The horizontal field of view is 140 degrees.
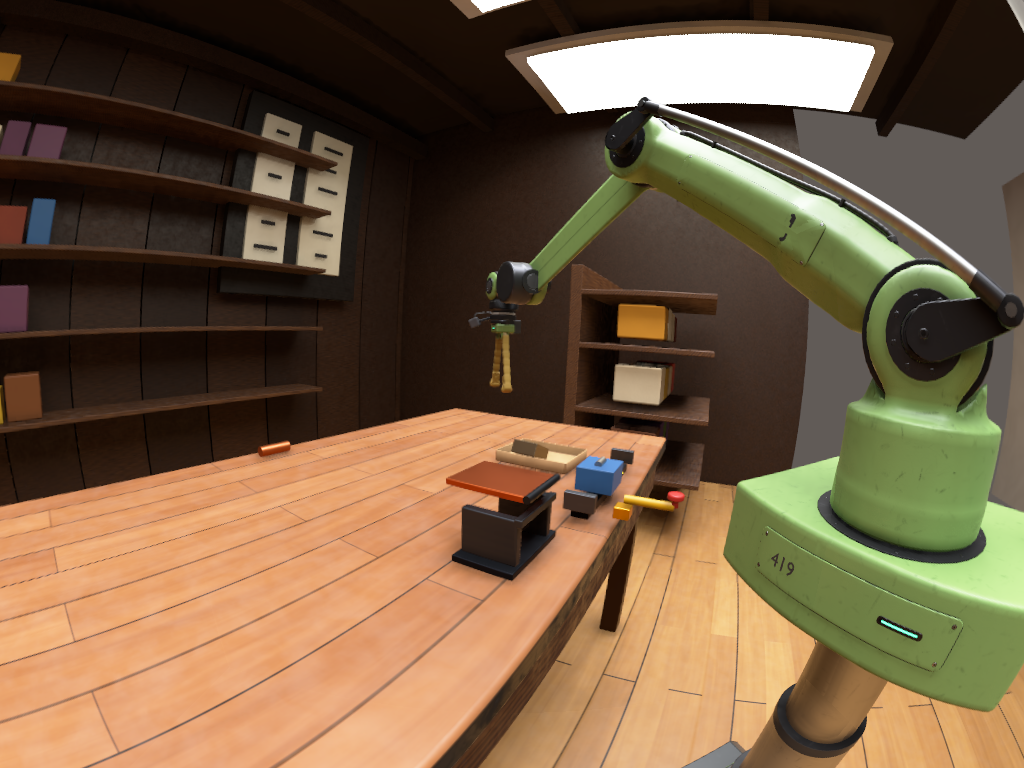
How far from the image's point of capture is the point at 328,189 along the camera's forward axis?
10.564 ft

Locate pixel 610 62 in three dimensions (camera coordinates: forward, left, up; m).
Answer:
(2.354, -0.714, 2.329)

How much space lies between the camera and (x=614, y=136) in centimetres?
54.2

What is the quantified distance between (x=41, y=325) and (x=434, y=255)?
12.312 ft

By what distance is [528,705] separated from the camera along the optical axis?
1052mm

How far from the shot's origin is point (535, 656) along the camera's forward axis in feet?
1.34

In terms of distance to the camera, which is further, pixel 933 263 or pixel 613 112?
pixel 613 112

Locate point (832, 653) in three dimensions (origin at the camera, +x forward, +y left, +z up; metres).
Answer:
(0.299, -0.356, -0.299)

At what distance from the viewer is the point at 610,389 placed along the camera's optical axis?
3.09m

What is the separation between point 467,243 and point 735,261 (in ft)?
8.50

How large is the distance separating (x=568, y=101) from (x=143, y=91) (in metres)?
3.42

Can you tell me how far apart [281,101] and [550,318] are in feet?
10.28

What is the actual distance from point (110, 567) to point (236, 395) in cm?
265.9

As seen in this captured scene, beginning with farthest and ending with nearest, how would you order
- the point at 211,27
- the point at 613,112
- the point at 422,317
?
the point at 422,317, the point at 613,112, the point at 211,27

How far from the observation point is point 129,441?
2.04 m

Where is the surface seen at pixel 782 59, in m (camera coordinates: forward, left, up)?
(1.816, -1.844, 2.213)

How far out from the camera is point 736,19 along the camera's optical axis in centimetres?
183.3

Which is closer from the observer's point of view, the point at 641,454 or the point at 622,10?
the point at 641,454

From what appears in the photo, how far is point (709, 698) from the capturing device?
1011 mm

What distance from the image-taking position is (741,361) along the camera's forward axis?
9.992ft

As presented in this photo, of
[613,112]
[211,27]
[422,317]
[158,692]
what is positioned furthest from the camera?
[422,317]

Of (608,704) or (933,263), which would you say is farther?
(608,704)

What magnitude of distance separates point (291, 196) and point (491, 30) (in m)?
2.10
